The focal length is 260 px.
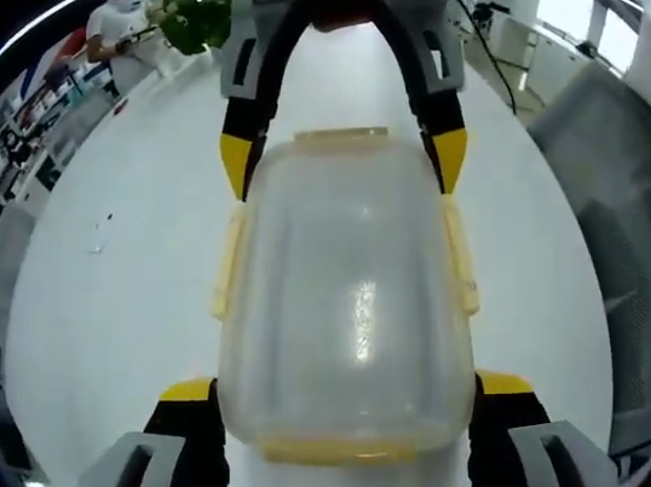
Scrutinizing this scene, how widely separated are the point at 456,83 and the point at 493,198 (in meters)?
0.143

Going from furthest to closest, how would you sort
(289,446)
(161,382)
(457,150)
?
(161,382)
(457,150)
(289,446)

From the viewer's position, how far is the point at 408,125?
26.8 centimetres

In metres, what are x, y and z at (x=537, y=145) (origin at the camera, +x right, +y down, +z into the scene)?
(0.298, -0.149, 0.253)

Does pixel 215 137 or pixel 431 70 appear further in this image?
pixel 215 137

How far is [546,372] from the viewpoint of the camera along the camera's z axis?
0.121 metres

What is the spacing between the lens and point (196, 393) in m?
0.083

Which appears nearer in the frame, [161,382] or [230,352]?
[230,352]

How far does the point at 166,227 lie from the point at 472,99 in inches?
17.40

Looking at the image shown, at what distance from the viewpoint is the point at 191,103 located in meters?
0.400

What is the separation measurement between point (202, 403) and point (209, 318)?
0.113m

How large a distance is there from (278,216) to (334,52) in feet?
1.519

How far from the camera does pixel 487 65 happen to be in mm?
2143

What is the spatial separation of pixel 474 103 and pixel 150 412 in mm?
530

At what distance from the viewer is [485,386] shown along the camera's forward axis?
8.2 cm

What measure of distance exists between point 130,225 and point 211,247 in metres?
0.151

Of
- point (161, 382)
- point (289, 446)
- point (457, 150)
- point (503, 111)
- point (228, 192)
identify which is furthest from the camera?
point (503, 111)

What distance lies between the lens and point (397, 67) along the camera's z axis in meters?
0.366

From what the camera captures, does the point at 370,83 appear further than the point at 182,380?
Yes

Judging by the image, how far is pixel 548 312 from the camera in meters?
0.144

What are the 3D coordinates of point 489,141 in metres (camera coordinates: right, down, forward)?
(0.193, -0.126, 0.245)

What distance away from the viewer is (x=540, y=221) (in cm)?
18.5

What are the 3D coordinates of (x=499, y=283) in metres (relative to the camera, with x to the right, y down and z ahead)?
(0.134, 0.029, 0.164)
